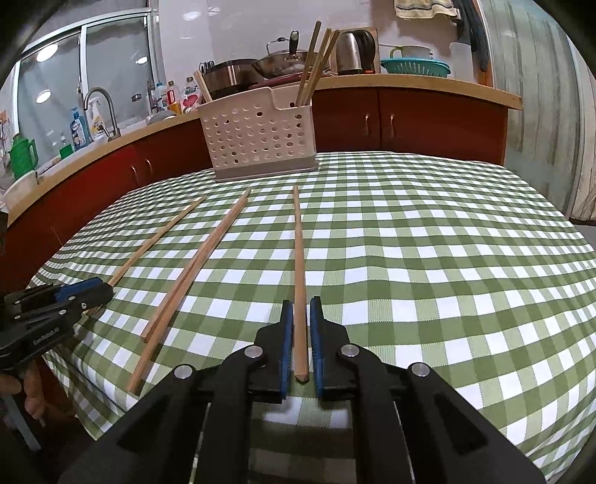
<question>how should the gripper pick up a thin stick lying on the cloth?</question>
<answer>pinch it gently across its width</answer>
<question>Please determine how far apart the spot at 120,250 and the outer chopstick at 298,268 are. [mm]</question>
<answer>251 mm</answer>
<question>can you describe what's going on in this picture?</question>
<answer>a gripper with blue-lined jaws is reaching over a table in a kitchen, with another gripper off to the left. a few wooden sticks lie on the table near a pale holder with holes in it. behind that is a curved counter with dark red cabinets, a sink tap and various kitchen items.</answer>
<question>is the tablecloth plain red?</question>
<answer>no, it's green and white checked.</answer>
